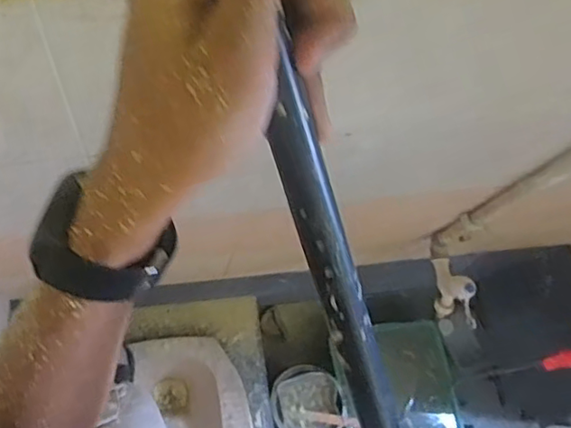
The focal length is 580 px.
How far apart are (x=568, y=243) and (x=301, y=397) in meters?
0.740

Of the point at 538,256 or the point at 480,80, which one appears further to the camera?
the point at 538,256

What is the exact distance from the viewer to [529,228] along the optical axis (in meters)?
1.584

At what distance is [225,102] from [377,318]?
1.685m

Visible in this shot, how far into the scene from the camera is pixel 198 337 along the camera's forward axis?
148.7cm

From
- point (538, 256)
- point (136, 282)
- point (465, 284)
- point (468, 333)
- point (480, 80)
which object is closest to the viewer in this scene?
point (136, 282)

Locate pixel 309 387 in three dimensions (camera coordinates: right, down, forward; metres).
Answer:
(0.049, 0.454, 1.600)

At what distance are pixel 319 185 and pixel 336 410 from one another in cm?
146.6

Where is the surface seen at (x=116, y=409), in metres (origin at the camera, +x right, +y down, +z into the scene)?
(-0.252, 0.288, 0.839)

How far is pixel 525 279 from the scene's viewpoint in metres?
1.699

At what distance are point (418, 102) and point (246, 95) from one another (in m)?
0.455

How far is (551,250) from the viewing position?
5.132ft

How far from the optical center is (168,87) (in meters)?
0.189

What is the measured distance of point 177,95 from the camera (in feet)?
0.621

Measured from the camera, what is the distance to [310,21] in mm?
209

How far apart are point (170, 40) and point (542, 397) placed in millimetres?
1827

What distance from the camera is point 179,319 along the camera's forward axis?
5.092 ft

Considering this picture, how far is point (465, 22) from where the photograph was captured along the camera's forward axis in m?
0.532

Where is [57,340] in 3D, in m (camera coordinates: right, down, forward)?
(-0.110, 0.061, 0.266)

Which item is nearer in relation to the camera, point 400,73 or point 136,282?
point 136,282

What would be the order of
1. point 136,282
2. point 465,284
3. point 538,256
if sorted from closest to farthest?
point 136,282 → point 465,284 → point 538,256

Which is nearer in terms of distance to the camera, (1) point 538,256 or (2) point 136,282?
(2) point 136,282

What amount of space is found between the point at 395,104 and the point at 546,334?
48.82 inches
